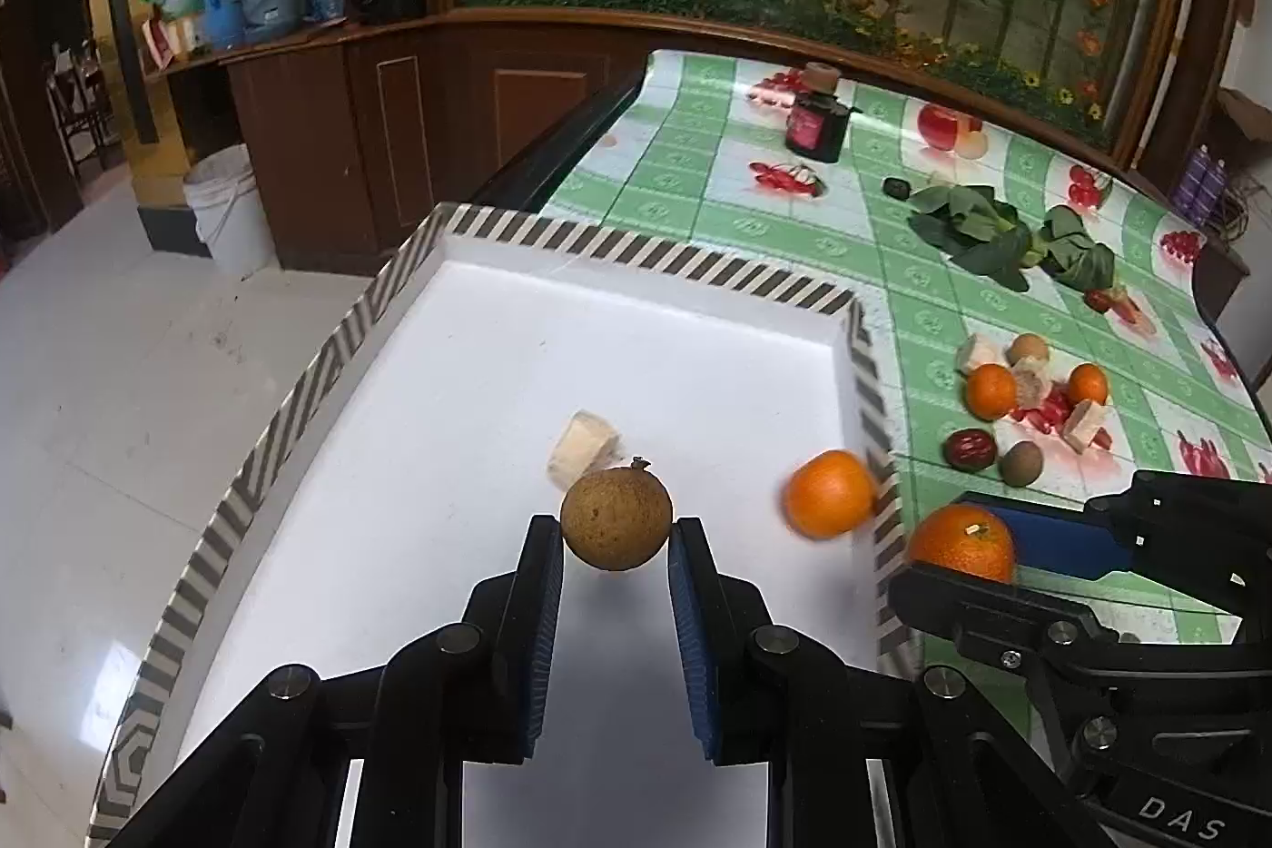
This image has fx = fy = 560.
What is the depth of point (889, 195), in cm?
43.7
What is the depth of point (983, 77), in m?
0.959
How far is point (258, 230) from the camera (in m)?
1.443
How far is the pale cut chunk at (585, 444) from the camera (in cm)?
20.1
